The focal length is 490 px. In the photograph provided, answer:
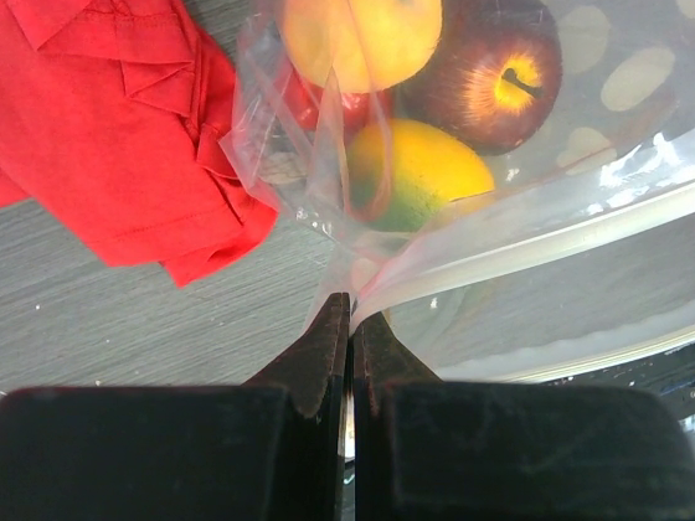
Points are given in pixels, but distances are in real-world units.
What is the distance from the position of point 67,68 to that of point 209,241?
11.2 cm

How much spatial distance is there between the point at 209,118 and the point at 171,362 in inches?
6.64

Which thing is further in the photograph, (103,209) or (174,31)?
(103,209)

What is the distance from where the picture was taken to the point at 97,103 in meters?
0.24

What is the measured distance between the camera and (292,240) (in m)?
0.32

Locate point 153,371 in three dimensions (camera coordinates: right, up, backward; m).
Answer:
(-0.133, -0.076, -0.335)

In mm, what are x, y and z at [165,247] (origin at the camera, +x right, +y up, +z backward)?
(-106, 8, -285)

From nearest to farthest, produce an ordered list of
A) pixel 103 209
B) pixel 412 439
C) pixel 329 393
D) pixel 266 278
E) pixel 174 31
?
pixel 412 439 < pixel 329 393 < pixel 174 31 < pixel 103 209 < pixel 266 278

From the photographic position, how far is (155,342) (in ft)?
1.07

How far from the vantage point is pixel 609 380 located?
16.92 inches

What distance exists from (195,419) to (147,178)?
26.0 cm

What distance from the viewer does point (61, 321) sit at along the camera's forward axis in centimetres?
30.9

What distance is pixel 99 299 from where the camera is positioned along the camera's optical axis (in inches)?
12.10

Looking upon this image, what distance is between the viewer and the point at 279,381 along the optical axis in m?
0.08

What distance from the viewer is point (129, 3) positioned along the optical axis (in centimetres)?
23.1

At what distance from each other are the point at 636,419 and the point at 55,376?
0.37 m

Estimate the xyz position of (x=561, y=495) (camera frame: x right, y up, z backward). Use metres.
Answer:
(0.013, -0.015, -0.030)

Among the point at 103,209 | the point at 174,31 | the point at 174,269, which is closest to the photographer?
the point at 174,31

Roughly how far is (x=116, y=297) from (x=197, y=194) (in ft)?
0.30

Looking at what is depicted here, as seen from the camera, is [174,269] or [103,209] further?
[174,269]

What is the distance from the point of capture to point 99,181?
26.3 centimetres

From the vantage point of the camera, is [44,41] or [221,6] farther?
[221,6]

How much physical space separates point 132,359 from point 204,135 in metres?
0.16
